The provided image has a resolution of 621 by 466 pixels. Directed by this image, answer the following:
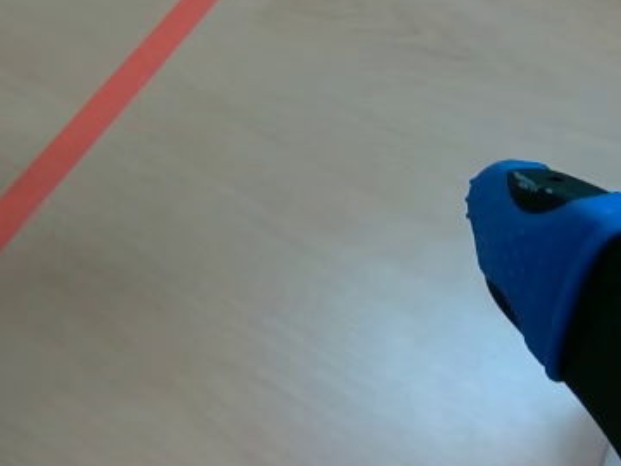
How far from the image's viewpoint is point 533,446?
0.993 feet

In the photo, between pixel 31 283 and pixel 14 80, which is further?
pixel 14 80

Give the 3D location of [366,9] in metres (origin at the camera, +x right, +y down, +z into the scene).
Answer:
(0.035, -0.141, 0.418)

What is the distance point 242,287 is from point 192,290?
0.078 ft

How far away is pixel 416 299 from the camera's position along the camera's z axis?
0.330m

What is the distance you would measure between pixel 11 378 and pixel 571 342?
26.4cm

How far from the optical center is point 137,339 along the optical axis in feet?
1.014

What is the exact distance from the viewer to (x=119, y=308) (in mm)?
315

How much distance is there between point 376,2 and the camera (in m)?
0.421

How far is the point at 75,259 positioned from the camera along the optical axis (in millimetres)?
324

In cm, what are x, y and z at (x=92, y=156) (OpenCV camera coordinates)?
(-11.7, -4.1, 35.2)

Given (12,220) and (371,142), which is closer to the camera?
(12,220)

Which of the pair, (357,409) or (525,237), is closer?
(525,237)

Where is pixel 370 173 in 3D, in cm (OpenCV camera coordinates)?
(3.1, -3.2, 36.1)

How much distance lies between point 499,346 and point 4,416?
222 millimetres

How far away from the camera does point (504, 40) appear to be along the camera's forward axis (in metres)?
0.413

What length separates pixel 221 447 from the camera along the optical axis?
29.1cm

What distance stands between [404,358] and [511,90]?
0.176m

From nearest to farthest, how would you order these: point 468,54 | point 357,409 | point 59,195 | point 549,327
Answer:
point 549,327 < point 357,409 < point 59,195 < point 468,54

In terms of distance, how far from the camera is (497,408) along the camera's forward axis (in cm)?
30.9

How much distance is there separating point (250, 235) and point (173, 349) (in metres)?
0.068

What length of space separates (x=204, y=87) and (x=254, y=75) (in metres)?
0.030

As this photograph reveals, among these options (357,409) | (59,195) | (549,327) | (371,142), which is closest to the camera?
(549,327)
